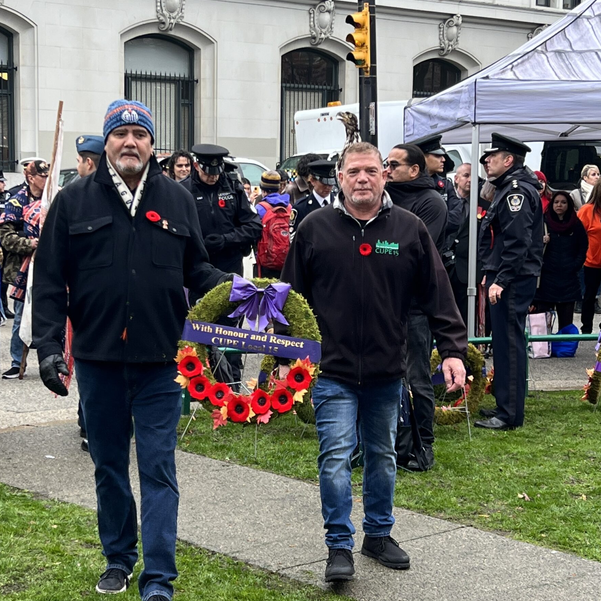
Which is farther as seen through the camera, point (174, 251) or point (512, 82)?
point (512, 82)

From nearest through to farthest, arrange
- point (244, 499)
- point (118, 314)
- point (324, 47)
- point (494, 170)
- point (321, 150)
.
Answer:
point (118, 314)
point (244, 499)
point (494, 170)
point (321, 150)
point (324, 47)

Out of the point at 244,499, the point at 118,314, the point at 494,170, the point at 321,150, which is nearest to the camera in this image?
the point at 118,314

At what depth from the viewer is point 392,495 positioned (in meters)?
5.76

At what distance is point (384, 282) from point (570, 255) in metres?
7.75

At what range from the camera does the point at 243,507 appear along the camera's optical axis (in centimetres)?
670

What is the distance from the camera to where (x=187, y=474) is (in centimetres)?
748

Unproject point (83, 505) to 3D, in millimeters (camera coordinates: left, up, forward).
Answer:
(1228, -1160, 6674)

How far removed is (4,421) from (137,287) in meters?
4.58

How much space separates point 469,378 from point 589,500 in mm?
2231

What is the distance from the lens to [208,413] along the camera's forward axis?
371 inches

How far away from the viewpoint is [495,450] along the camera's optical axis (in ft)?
27.1

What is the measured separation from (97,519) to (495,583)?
1.94 metres

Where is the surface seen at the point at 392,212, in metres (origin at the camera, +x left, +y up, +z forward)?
(-0.43, 0.41, 5.58)

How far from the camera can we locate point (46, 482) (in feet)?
23.7

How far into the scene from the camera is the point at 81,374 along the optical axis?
5000 millimetres

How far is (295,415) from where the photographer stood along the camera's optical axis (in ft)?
30.4

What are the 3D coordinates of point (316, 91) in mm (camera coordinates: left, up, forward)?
(-481, 6257, 35701)

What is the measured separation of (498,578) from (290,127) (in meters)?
29.9

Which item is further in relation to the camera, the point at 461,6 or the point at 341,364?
the point at 461,6

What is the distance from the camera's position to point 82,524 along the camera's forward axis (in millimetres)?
6280

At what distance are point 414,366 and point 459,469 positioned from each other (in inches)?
28.5

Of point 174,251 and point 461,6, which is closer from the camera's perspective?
point 174,251
